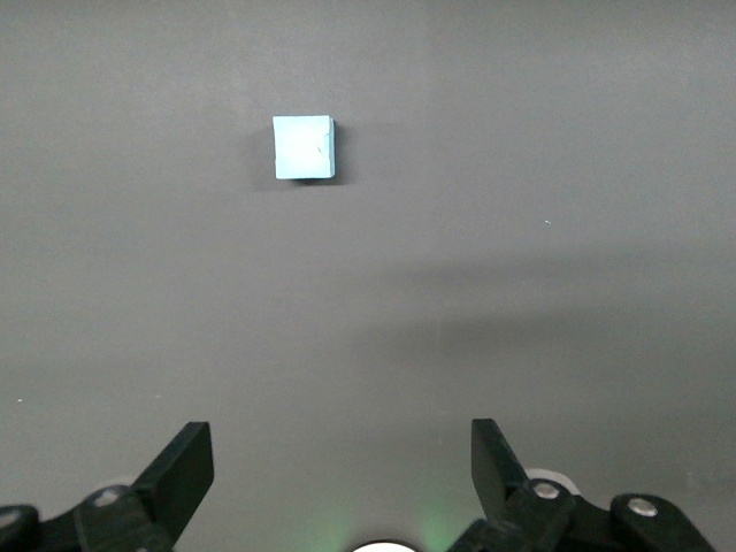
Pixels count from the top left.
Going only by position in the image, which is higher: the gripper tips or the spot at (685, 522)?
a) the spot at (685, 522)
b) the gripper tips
b)
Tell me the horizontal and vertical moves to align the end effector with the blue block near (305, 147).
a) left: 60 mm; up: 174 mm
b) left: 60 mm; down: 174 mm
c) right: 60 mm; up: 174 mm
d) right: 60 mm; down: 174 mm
a)
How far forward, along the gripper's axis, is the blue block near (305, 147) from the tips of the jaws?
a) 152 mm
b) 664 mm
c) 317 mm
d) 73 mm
c)
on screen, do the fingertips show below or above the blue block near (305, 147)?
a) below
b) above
a)
